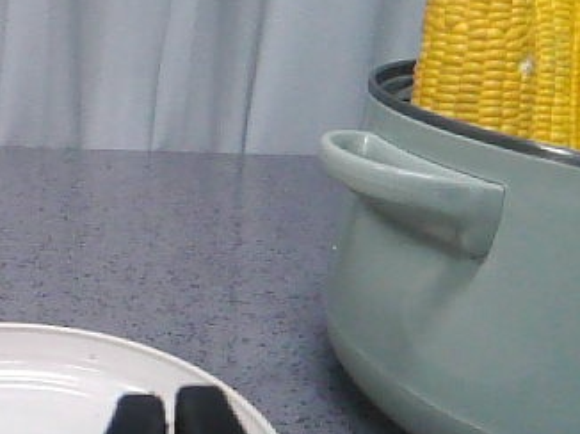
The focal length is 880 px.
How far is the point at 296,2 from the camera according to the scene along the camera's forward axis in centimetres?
75.0

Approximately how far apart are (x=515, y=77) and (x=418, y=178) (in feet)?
0.331

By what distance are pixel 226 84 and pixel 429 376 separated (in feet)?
1.591

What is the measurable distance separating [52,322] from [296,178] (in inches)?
13.00

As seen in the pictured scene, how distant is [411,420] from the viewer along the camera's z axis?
1.103 feet

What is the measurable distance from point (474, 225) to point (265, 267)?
0.244 m

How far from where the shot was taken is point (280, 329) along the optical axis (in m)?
0.450

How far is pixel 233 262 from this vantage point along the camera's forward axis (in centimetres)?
53.2

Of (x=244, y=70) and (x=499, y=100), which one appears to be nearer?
(x=499, y=100)

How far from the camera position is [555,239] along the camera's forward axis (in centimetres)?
29.0

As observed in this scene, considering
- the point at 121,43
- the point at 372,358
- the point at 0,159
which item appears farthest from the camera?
the point at 121,43

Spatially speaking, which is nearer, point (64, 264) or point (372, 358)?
point (372, 358)

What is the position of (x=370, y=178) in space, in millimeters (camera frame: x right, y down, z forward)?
(26, -12, 294)

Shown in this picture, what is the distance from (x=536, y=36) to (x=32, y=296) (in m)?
0.269

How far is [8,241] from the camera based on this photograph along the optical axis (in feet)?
1.696

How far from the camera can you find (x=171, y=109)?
748 millimetres

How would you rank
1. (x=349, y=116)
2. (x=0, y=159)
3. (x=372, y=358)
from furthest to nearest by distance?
(x=349, y=116) > (x=0, y=159) > (x=372, y=358)

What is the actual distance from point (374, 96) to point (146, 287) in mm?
186

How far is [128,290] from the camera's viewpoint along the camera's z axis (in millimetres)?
471

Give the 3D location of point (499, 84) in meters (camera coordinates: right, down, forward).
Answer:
(0.081, -0.052, 0.364)

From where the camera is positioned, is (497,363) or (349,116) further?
(349,116)

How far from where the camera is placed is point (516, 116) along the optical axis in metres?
0.370

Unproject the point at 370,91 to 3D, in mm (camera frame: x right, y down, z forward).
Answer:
(32, -51, 368)
